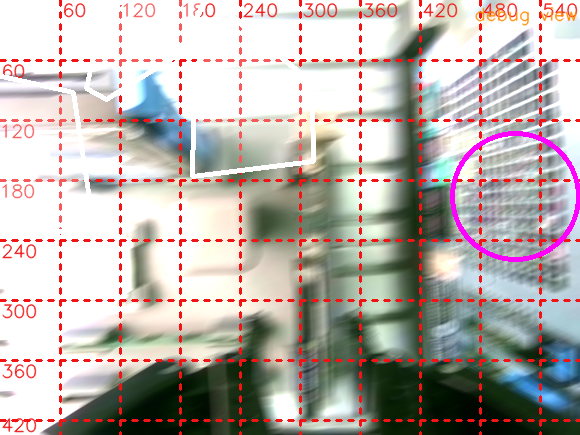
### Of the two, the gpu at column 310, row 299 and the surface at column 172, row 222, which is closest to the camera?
The gpu at column 310, row 299, by the look of it.

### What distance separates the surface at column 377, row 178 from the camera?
It's about 11.0 inches away.

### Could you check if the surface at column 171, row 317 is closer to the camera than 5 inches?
No.

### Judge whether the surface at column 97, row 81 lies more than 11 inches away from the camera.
No.

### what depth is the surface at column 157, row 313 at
Maybe 10.6 inches.

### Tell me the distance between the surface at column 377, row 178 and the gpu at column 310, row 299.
About 4.9 inches, straight-line.

